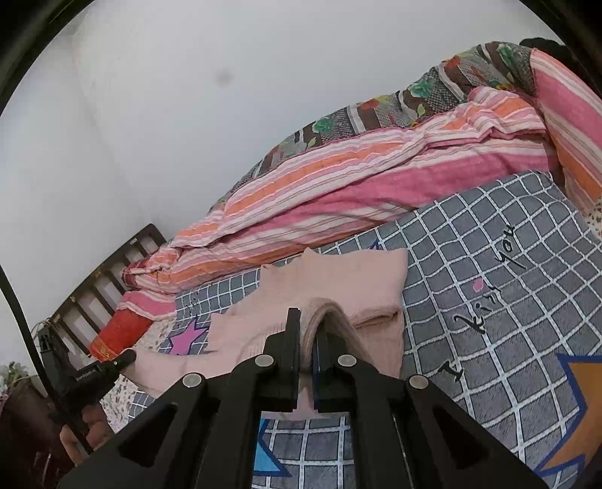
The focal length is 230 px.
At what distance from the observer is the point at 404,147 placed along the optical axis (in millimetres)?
382

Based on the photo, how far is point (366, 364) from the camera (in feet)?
0.26

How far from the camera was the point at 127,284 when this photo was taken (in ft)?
2.83

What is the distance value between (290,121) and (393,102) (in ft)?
1.12

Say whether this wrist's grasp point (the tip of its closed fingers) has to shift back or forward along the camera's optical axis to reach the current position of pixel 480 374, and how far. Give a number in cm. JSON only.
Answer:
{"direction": "forward", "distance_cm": 2.2}

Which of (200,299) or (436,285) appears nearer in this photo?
(436,285)

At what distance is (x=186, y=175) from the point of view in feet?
3.03

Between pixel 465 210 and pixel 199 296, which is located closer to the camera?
pixel 465 210

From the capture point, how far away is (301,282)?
45.4cm

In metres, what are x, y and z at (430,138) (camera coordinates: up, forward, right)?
(0.224, 0.355, 0.238)

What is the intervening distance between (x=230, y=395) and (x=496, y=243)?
1.217 ft

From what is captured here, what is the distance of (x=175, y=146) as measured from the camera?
2.802 ft

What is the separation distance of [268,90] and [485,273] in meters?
0.78

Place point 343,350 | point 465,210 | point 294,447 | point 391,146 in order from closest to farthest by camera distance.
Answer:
point 343,350 < point 294,447 < point 465,210 < point 391,146

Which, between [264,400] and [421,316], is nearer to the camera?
[264,400]

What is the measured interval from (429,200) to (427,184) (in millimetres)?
30

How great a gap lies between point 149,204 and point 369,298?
1.30 meters

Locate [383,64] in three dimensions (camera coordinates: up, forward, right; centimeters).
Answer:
(52.4, 44.7, 21.4)

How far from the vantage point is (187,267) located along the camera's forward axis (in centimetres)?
70.4

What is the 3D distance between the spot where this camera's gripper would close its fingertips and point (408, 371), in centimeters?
15.4

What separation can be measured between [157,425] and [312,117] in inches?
29.69

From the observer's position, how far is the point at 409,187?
386 millimetres

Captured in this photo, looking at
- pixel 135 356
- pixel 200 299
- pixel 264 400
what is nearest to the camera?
pixel 264 400

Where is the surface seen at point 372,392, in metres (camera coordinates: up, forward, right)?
(-0.044, 0.063, 0.021)

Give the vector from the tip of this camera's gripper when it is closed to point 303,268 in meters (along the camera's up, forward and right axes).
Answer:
(0.012, 0.342, -0.005)

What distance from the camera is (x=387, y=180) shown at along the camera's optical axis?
40.1 centimetres

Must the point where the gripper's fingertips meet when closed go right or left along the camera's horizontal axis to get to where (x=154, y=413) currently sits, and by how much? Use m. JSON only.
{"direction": "left", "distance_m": 0.047}
